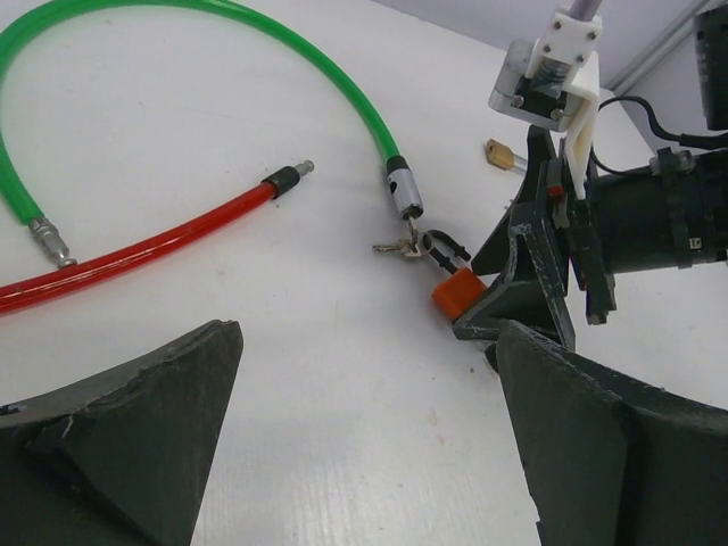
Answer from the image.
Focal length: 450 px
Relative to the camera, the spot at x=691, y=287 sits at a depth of 53.0 cm.
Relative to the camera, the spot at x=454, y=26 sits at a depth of 61.7 cm.
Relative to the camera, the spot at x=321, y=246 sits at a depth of 31.8 cm.
